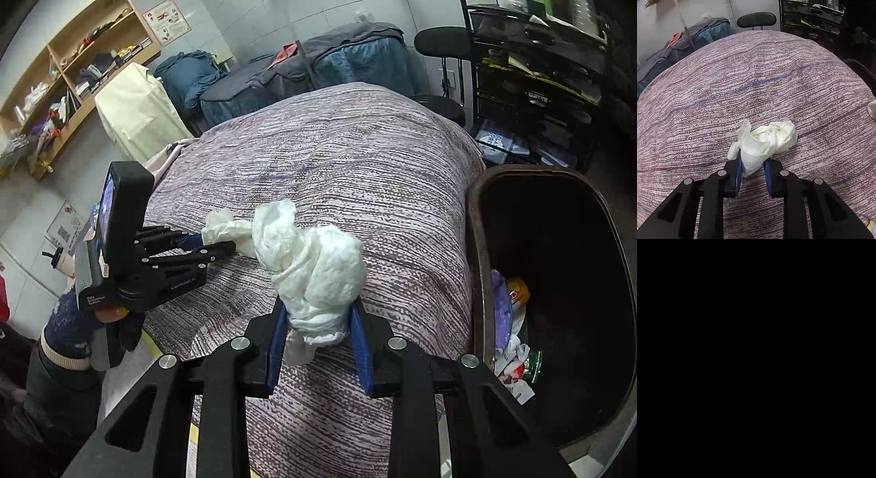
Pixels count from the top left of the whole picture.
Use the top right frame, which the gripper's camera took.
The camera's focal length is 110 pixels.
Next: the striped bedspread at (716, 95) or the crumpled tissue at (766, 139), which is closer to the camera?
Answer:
the crumpled tissue
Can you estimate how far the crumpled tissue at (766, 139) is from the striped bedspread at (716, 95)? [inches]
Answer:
around 3.5 in
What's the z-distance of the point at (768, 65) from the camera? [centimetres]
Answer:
around 14.8 cm
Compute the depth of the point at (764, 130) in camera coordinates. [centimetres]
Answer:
around 11.2 cm
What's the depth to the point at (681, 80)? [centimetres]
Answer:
around 17.7 cm
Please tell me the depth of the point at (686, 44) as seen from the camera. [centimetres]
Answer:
around 42.8 cm
